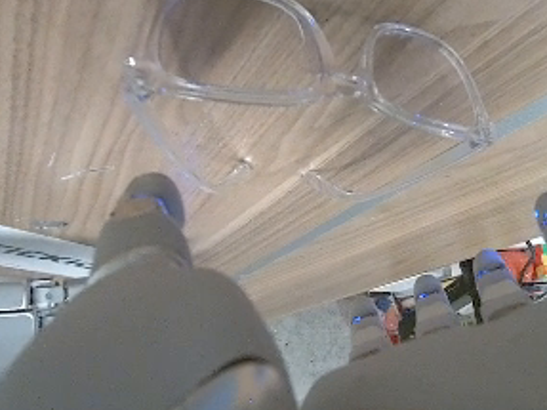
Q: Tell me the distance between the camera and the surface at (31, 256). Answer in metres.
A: 0.447 meters
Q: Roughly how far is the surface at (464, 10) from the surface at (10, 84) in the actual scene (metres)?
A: 0.201 meters
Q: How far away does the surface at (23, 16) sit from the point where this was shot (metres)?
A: 0.179 meters
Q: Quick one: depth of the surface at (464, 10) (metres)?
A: 0.165 meters
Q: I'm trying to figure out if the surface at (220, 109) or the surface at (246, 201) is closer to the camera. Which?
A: The surface at (220, 109)
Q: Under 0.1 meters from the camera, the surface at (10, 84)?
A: No
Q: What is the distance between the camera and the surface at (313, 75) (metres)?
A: 0.203 meters
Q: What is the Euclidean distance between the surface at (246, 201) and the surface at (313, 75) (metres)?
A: 0.149 meters
